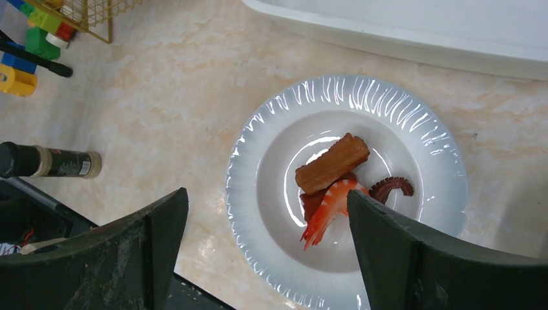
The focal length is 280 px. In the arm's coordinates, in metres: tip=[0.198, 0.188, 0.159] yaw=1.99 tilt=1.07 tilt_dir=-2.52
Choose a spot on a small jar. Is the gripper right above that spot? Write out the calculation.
Small jar: pixel (27, 161)
Going straight down, the gripper lands at: (314, 199)
Gap right in the picture ≈ -0.313 m
Gap up in the picture ≈ 0.042 m
Picture right, in the arm's axes = (cos(yaw), sin(yaw)) = (cos(1.99), sin(1.99)) = (-0.407, 0.913)
Picture up, in the arm's axes = (-sin(yaw), cos(yaw)) = (-0.913, -0.407)
Move = gap right · picture right + gap up · picture up = -0.313 · (-0.407, 0.913) + 0.042 · (-0.913, -0.407) = (0.089, -0.303) m
New position = tip + move = (0.198, 0.188) + (0.089, -0.303) = (0.287, -0.115) m
Distance to move = √(0.089² + (-0.303)²) = 0.316 m
Lined up (within 0.02 m)? 0.316 ≥ 0.02, so no
